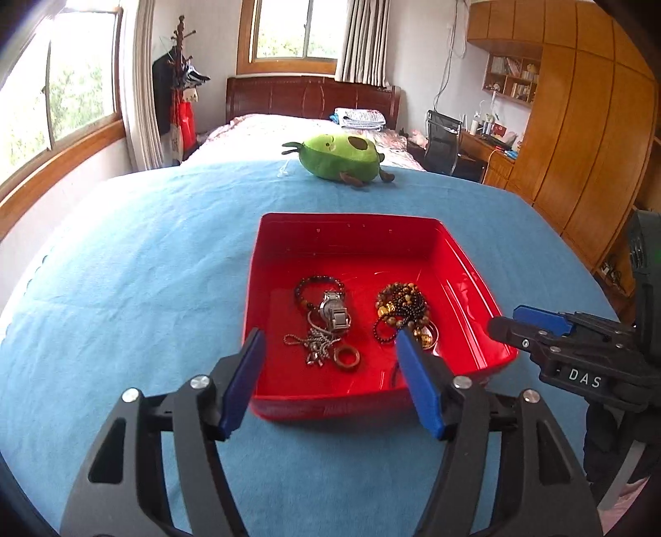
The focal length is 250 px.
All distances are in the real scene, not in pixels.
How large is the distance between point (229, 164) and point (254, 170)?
0.10 m

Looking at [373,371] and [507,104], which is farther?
[507,104]

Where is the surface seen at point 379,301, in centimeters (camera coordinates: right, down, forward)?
(5.7, 3.6, 30.1)

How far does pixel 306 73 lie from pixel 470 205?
247.6 cm

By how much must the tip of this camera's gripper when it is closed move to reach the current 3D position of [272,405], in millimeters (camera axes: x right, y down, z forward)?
(-43, 61, 31)

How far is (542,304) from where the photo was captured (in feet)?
1.10

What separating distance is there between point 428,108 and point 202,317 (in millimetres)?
3157

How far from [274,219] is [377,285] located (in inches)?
6.25

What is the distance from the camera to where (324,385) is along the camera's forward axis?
0.749 feet

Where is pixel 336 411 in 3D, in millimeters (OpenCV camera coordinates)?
(3, 112, 183)

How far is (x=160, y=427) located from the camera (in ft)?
0.20

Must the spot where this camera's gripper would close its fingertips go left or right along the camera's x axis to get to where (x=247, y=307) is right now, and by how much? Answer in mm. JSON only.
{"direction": "left", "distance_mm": 71}

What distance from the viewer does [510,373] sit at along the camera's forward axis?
24.4 centimetres

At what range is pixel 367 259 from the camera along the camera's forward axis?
36.7 cm

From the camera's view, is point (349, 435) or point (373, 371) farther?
point (373, 371)

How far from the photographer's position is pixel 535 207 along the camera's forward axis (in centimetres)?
149.2

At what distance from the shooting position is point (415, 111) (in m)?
2.41

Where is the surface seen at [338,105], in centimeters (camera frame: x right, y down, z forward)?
(6.2, -175.4, 225.6)

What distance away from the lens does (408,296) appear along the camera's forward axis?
29.3cm

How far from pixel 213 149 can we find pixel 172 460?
1.95 meters

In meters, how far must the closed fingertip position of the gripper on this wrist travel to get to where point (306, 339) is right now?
0.14

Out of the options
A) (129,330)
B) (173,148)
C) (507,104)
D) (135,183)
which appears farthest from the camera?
(507,104)

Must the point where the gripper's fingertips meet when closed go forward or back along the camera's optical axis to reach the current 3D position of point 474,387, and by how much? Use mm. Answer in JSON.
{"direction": "back", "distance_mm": 60}

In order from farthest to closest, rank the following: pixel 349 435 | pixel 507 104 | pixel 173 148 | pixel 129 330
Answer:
pixel 507 104, pixel 173 148, pixel 129 330, pixel 349 435

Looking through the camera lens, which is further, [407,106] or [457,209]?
[407,106]

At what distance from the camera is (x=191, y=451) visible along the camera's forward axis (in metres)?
0.05

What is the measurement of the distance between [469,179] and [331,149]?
2112mm
